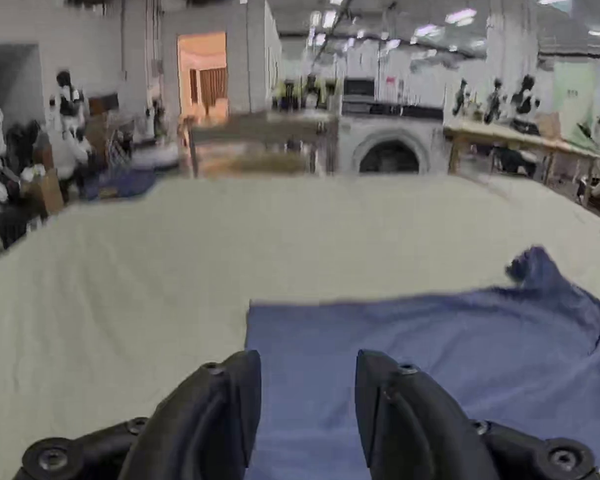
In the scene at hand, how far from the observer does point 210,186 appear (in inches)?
35.27

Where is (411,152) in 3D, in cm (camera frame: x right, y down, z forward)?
(60.9, -47.6, 141.7)

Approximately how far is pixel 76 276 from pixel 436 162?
5.400ft

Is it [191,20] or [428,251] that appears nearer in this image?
[428,251]

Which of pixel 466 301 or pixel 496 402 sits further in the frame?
pixel 466 301

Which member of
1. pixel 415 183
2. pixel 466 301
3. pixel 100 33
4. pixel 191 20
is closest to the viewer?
pixel 466 301

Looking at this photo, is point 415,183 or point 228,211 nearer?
point 228,211

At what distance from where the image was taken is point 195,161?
1686 millimetres

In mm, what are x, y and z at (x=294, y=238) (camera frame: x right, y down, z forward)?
(-11, -2, 574)

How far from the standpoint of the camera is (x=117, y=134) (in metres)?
3.45

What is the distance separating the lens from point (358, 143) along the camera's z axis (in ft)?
4.51

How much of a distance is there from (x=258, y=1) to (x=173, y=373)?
22.232ft

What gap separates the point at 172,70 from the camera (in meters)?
5.07

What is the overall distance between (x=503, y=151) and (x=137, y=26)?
7.09 metres

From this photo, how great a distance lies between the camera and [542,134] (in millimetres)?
1752

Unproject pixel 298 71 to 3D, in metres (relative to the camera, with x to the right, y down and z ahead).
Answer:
(-0.052, -4.619, 6.816)

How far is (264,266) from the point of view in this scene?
1.598 feet

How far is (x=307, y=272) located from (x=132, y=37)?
643.1cm

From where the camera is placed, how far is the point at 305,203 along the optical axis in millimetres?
754

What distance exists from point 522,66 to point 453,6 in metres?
2.73

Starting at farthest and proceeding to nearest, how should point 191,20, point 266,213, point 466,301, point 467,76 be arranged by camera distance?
point 467,76 → point 191,20 → point 266,213 → point 466,301

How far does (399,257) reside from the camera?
1.662 feet

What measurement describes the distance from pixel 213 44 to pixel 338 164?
5.62 metres
